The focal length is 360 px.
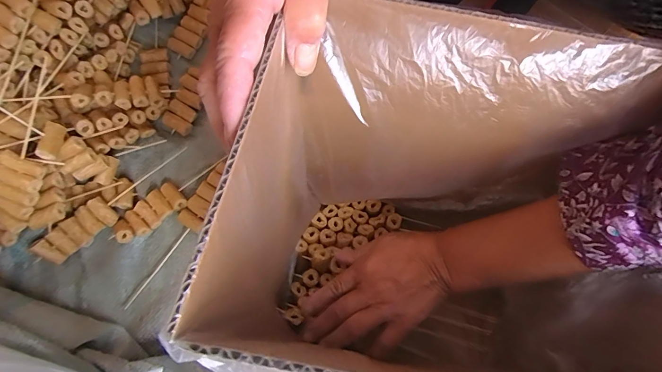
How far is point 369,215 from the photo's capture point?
453 mm

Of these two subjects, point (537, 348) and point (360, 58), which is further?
point (537, 348)

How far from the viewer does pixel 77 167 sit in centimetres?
44.1

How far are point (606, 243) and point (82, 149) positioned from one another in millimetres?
521

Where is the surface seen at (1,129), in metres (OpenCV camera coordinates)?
(-0.374, -0.064, 0.414)

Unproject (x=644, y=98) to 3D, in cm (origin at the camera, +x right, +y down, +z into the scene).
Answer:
(19.3, -5.4, 22.5)

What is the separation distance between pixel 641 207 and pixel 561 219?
4.8 centimetres

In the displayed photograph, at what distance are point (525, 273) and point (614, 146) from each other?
0.114m

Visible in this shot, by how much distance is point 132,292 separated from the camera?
0.469m

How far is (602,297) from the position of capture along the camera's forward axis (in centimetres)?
29.2

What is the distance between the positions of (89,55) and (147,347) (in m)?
0.402

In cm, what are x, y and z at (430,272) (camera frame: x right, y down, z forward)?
(9.5, 8.3, 34.9)

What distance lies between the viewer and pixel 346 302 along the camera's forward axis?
0.356 meters

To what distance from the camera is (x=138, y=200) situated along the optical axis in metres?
0.494

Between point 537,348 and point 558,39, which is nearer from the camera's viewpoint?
point 558,39

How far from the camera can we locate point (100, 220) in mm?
473

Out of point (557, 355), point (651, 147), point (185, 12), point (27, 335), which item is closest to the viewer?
point (651, 147)

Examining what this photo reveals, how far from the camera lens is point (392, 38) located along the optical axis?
8.26 inches

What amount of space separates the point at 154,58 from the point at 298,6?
0.441 meters

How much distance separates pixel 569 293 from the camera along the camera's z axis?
12.42 inches

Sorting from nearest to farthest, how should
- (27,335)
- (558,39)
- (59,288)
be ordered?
(558,39), (27,335), (59,288)

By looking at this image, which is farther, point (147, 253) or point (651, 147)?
point (147, 253)

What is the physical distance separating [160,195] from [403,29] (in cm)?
40.0
